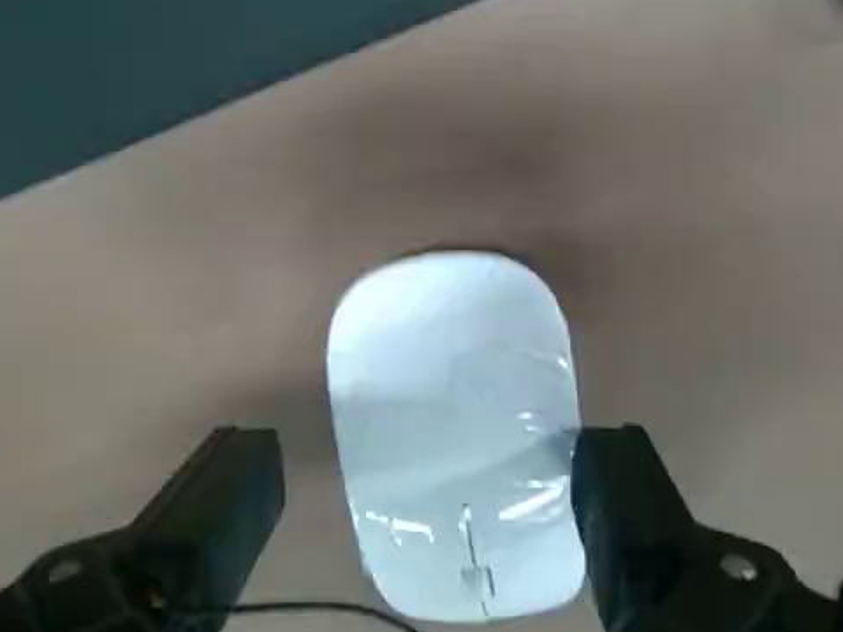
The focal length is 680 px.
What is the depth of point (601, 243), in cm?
16.4
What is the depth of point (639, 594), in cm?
9.9
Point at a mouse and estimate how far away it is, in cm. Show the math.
Pixel: (449, 354)
Endpoints: (337, 452), (580, 421)
Span in the image = √((580 - 337)² + (452 - 421)²) = 245 px
True span ≈ 5.9 cm
Distance from the camera = focal length × true span / span in the image = 680 × 5.9 / 245 = 16.4 cm
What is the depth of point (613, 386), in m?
0.18
